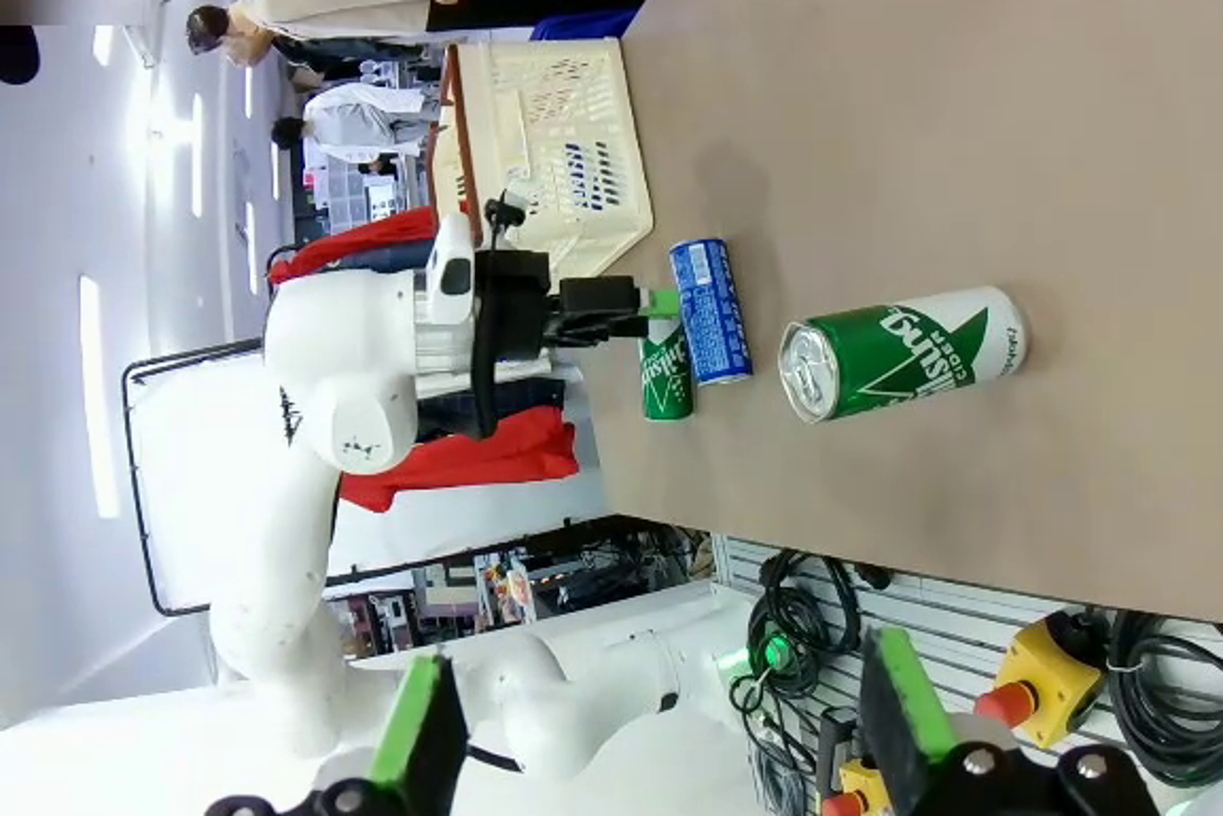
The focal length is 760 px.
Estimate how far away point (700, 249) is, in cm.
67.6
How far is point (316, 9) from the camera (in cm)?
220.4
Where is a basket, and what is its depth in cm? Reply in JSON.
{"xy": [547, 121], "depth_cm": 80.6}
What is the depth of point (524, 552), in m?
3.322
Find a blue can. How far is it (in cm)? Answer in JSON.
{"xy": [713, 323], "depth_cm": 67.8}
